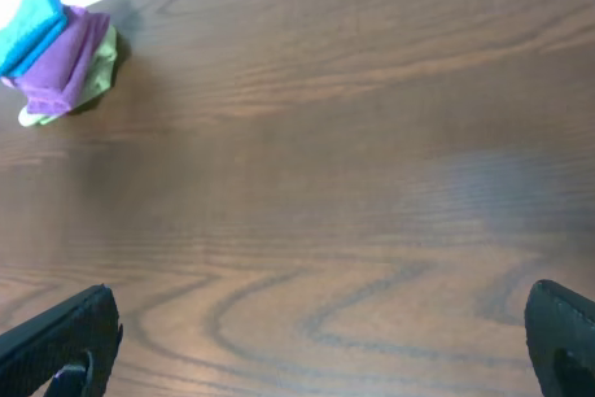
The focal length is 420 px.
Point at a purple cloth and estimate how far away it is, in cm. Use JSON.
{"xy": [51, 84], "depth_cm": 56.8}
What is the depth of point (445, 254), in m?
0.32
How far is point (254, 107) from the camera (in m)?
0.48
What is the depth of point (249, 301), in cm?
36.8
